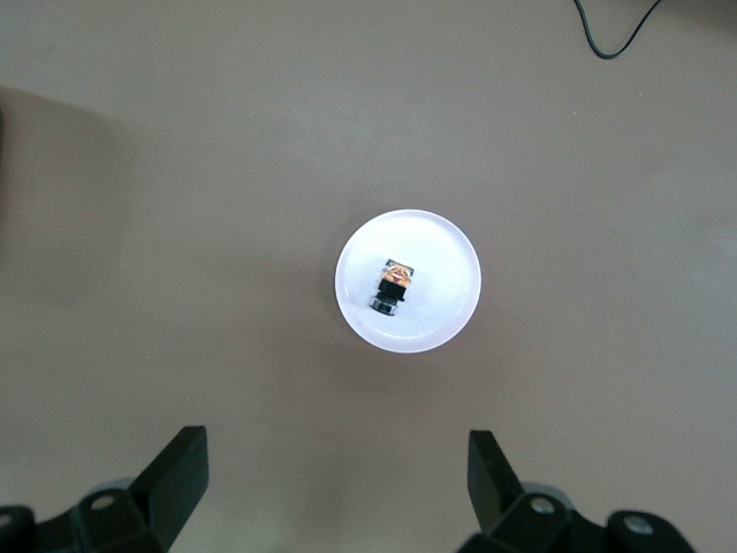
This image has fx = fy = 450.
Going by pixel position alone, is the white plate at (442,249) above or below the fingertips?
above
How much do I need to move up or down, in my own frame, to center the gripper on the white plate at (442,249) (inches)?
1.9 up
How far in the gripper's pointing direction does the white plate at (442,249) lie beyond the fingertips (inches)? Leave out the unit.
16.2
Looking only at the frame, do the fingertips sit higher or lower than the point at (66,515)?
higher
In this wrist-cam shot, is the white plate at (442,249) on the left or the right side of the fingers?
right
